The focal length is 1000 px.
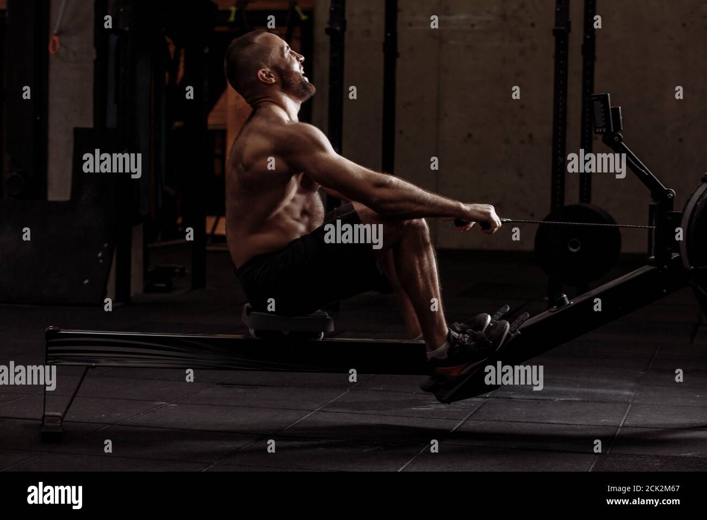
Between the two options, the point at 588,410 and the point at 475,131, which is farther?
the point at 475,131

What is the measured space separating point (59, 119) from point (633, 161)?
5.36 metres

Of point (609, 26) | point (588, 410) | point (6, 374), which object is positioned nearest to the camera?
point (588, 410)

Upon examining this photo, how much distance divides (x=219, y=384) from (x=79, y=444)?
1204 millimetres

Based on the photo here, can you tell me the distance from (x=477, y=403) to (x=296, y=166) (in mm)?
1397

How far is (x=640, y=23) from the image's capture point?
1175 centimetres

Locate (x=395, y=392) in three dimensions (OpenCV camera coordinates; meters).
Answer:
(0.19, 0.59, 4.47)

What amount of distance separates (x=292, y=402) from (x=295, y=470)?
113 centimetres

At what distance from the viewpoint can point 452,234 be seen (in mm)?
12398

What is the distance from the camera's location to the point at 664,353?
5.49m

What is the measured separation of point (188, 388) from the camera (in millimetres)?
4539

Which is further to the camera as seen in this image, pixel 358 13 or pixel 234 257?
pixel 358 13

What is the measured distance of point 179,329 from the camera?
627 cm

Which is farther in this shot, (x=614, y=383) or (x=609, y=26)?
(x=609, y=26)

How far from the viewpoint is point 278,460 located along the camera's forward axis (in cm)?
323

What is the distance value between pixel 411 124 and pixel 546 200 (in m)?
1.91

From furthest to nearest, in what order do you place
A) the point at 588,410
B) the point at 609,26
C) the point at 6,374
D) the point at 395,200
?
1. the point at 609,26
2. the point at 6,374
3. the point at 588,410
4. the point at 395,200

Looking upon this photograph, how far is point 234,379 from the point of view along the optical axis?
475 centimetres

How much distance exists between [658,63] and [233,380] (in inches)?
339

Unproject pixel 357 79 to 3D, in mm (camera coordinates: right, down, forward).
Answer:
(44, -2245, 12469)

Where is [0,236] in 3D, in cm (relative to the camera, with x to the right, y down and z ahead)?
(-261, -17, 739)

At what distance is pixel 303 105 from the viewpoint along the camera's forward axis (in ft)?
28.4

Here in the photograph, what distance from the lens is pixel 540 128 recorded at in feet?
39.8
